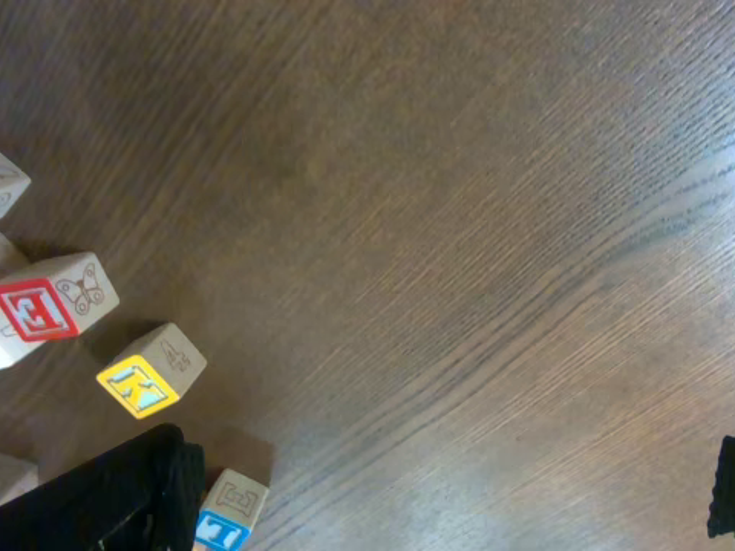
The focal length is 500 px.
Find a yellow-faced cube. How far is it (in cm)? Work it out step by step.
Pixel: (156, 368)
Edges: (131, 346), (178, 398)
Size in the image = √((178 − 131)² + (398 − 346)²) = 70 px
Real size ≈ 3.4 cm
Distance from the camera = focal length × real size / size in the image = 500 × 3.4 / 70 = 24.3 cm
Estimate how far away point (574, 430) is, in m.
0.28
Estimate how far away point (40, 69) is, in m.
0.21
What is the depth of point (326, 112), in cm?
20.8
